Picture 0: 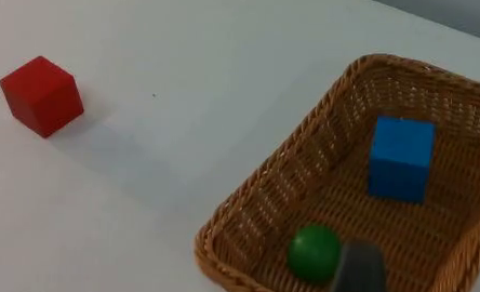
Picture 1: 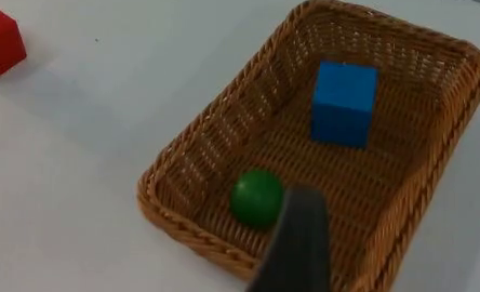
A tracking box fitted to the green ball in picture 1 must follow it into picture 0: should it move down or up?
Down.
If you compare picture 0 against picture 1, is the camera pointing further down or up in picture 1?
Down.
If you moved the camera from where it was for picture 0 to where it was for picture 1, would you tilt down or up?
Down.
